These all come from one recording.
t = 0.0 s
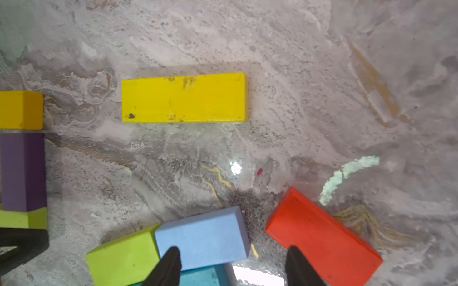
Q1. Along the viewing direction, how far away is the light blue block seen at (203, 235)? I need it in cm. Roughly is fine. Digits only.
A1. 14

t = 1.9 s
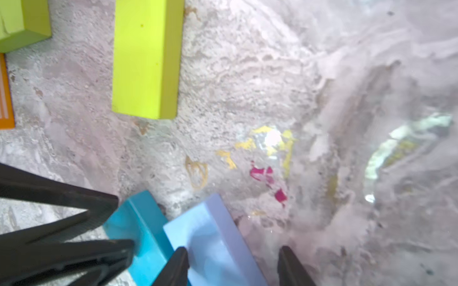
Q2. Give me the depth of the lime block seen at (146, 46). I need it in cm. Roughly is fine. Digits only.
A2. 10

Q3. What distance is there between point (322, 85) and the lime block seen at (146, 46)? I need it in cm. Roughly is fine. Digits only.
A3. 8

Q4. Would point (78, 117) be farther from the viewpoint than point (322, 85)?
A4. yes

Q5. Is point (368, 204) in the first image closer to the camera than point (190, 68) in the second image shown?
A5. no

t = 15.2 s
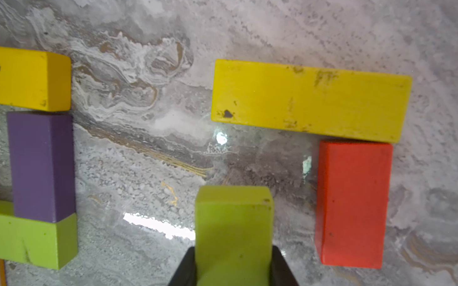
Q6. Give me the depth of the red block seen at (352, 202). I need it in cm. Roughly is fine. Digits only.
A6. 10

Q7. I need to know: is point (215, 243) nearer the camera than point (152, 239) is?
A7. yes

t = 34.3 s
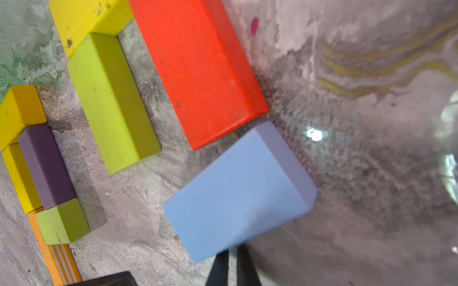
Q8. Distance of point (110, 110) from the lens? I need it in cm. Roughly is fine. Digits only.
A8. 10

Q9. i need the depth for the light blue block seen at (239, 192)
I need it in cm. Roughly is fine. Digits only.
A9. 7

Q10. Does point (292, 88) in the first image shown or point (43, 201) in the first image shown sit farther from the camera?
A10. point (43, 201) in the first image shown

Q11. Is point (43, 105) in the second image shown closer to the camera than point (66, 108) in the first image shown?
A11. yes

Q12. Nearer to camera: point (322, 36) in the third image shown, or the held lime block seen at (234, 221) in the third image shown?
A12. held lime block seen at (234, 221) in the third image shown

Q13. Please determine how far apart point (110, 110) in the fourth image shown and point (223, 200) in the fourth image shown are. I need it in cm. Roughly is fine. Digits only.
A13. 7

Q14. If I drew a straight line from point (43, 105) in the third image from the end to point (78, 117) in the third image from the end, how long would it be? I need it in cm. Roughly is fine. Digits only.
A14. 4

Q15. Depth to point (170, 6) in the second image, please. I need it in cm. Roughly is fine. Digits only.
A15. 9

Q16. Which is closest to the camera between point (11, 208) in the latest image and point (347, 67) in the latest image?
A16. point (347, 67) in the latest image

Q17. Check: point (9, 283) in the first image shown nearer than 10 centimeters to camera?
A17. no

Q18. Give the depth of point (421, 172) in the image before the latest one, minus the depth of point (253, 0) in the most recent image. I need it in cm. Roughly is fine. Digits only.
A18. 4

